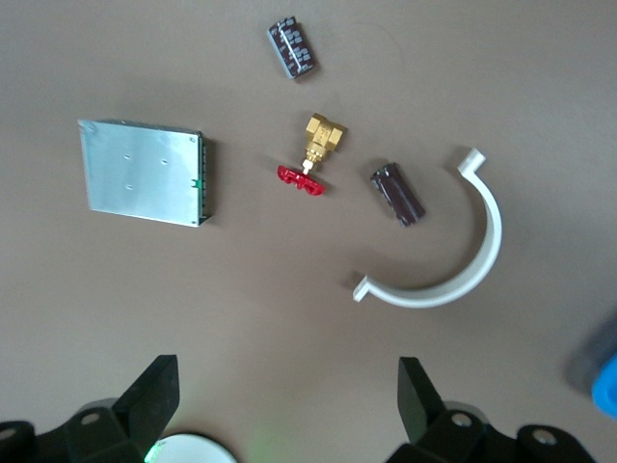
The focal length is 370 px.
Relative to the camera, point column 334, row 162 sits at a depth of 39.5 cm.
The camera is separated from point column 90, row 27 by 38.3 cm.
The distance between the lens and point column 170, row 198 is 39.6 cm.
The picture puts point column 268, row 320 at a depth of 47.7 cm.
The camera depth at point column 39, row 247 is 49.2 cm.
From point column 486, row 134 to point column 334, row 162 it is 15.2 cm.
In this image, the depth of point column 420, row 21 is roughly 33.7 cm.
